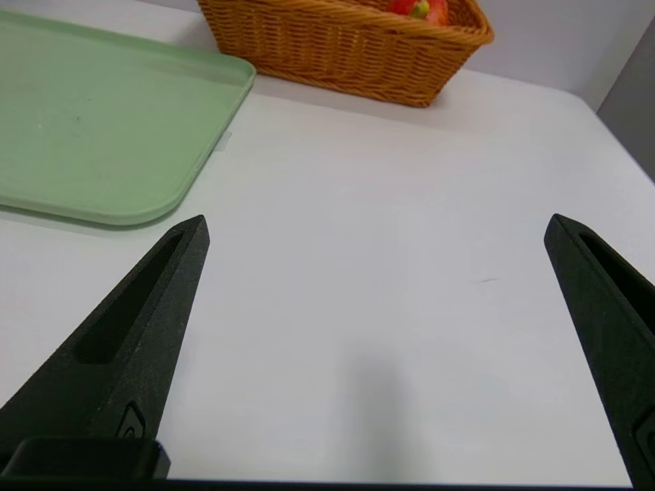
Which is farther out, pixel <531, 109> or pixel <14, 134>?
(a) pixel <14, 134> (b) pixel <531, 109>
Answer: b
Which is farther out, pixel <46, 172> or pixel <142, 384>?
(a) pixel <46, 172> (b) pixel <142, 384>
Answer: a
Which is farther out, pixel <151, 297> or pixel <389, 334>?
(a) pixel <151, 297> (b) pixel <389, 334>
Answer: b
